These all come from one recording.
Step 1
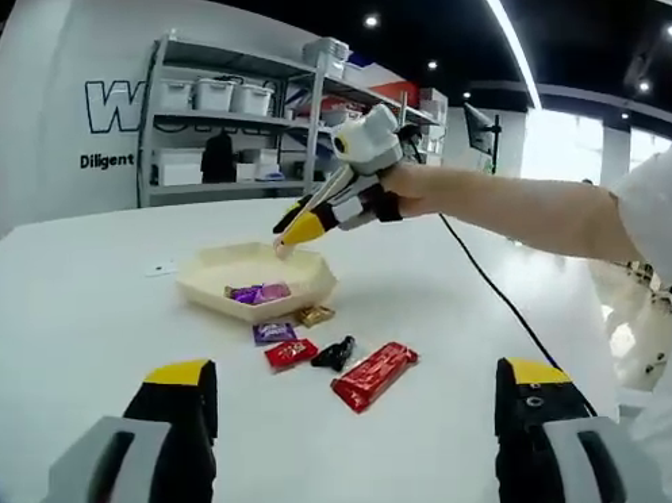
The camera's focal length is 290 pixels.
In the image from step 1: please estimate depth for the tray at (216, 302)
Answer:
29.0 centimeters
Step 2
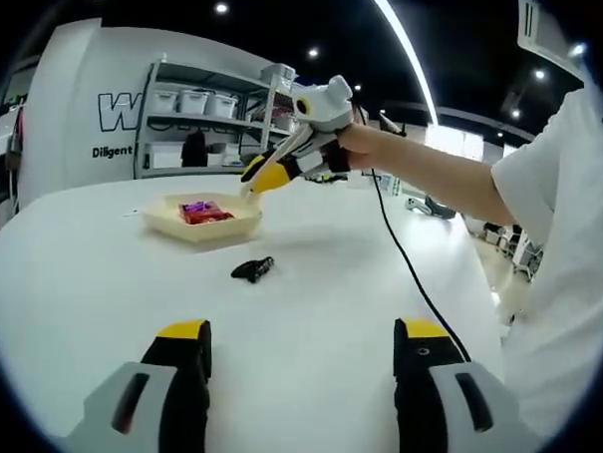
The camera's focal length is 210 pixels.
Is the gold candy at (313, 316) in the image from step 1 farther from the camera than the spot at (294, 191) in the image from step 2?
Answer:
nope
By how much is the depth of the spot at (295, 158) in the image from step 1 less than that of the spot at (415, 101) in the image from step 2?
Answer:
87.3 centimeters
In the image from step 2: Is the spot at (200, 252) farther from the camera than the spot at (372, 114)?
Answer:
nope
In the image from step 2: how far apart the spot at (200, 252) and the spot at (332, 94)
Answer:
27.1 centimeters
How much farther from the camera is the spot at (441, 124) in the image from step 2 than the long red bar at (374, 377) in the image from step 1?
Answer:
376.3 centimeters
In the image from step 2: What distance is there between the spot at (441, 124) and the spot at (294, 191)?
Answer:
533.6 centimeters
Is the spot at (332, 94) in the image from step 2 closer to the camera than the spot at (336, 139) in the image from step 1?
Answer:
yep
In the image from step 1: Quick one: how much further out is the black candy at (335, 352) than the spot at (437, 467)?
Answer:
11.0 centimeters
